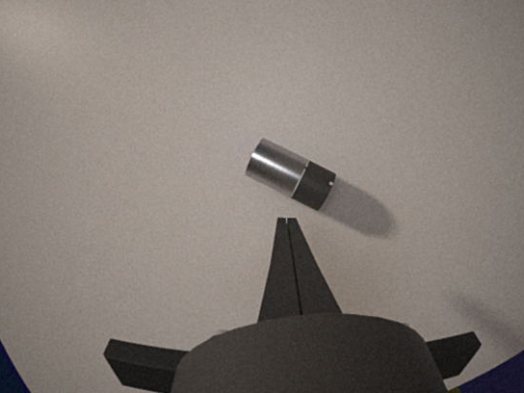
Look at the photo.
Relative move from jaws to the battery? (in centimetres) In the tool frame, the battery is offset from the fingertips by 0.5 centimetres to the right, 0.6 centimetres up and 4.4 centimetres forward.
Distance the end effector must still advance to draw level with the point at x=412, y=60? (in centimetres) The axial distance from the jaws to the point at x=412, y=60 is 8.6 centimetres.
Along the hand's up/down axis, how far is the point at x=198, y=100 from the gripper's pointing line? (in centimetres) In the eye-in-hand camera, the up/down gap between the gripper's aim and the point at x=198, y=100 is 4.4 centimetres up.
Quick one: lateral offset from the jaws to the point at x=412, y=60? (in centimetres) The TCP must translate sideways to align with the point at x=412, y=60, by 9.5 centimetres to the right.
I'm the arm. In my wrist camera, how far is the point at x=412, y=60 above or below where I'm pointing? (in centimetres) In the gripper frame, the vertical correction needed to align with the point at x=412, y=60 is 7.8 centimetres up.
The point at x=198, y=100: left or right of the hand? With the gripper as reference, the point at x=198, y=100 sits to the left.
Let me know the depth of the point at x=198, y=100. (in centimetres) The point at x=198, y=100 is at a depth of 19.5 centimetres.
